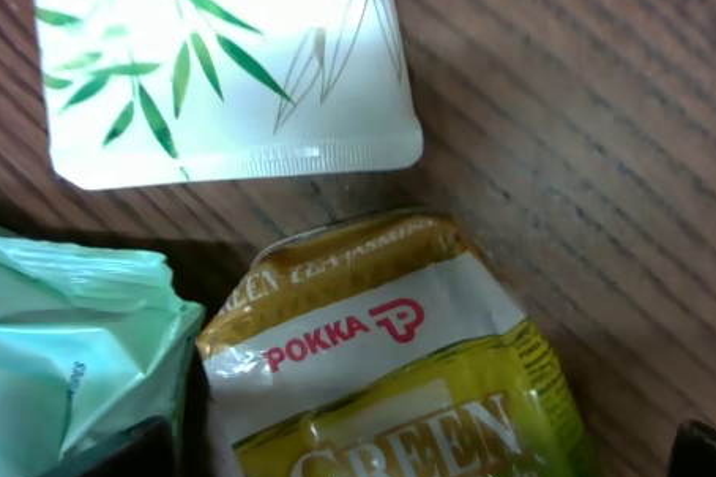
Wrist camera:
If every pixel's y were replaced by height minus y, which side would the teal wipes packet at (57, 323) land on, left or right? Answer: Left.
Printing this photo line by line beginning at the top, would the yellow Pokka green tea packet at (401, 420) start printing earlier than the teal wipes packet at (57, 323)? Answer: No.
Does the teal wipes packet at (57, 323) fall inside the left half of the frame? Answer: Yes.
